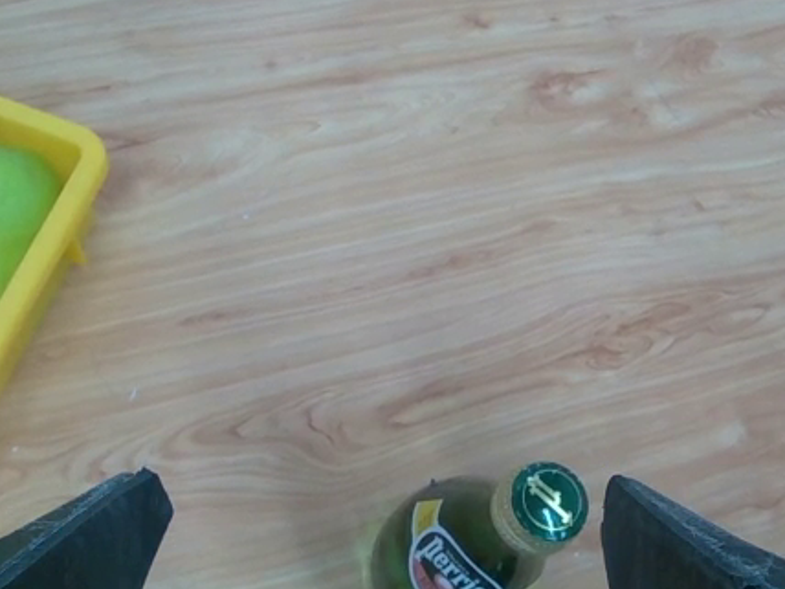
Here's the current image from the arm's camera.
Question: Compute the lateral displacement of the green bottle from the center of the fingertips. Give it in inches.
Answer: Right by 1.3 in

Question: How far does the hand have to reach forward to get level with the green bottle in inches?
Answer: ~2.3 in

